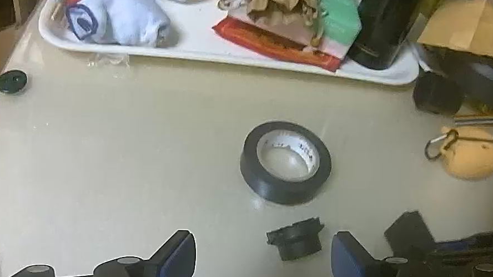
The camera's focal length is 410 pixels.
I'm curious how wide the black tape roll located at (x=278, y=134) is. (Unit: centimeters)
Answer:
7.0cm
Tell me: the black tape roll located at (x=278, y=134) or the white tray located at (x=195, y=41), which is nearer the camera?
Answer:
The black tape roll
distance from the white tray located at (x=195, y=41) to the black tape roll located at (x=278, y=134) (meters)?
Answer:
0.146m
